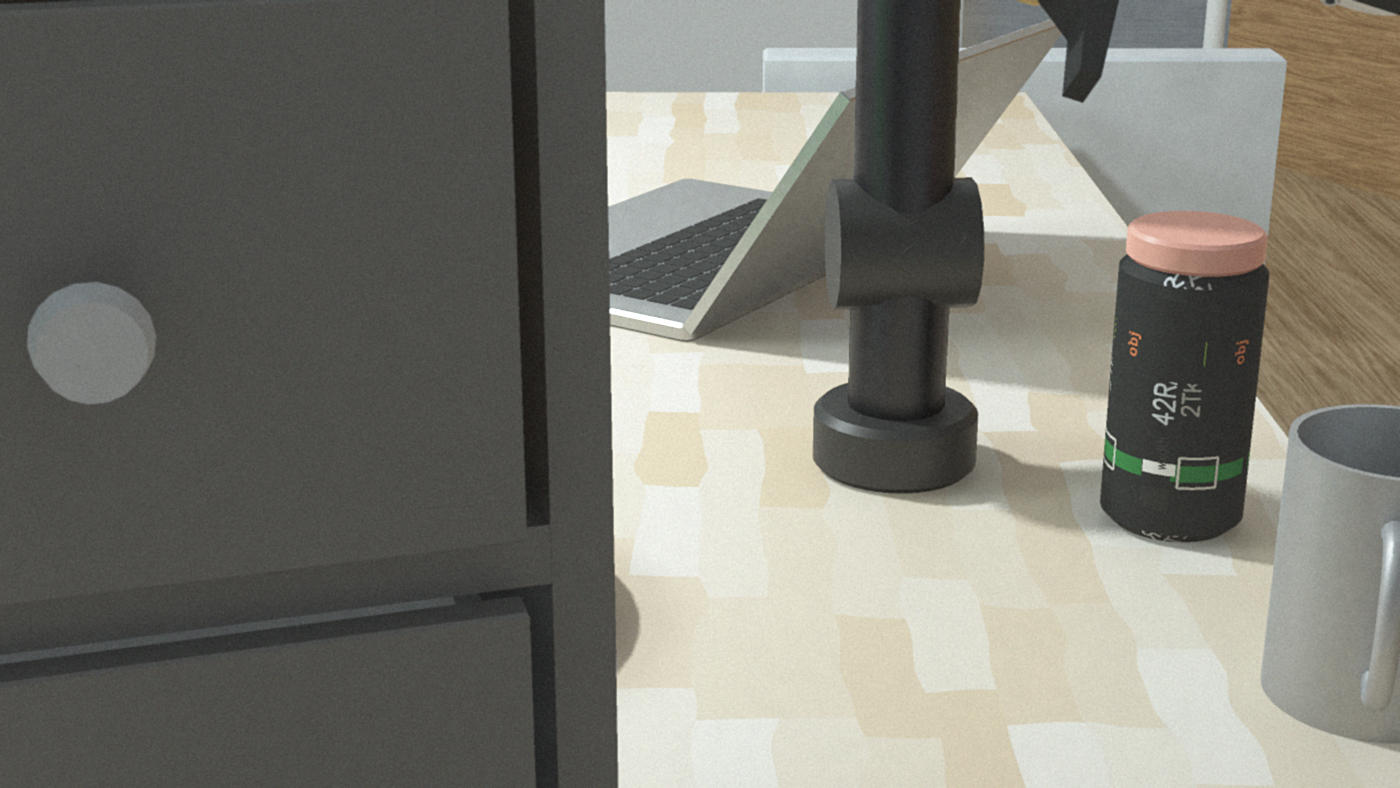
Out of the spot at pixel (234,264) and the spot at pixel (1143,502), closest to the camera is the spot at pixel (234,264).
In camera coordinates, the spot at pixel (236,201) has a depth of 44.9 centimeters.
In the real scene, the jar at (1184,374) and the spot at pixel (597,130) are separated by 49.2 centimeters, point to point.
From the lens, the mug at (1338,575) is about 74.3 centimeters away.
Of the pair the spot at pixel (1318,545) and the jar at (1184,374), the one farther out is the jar at (1184,374).
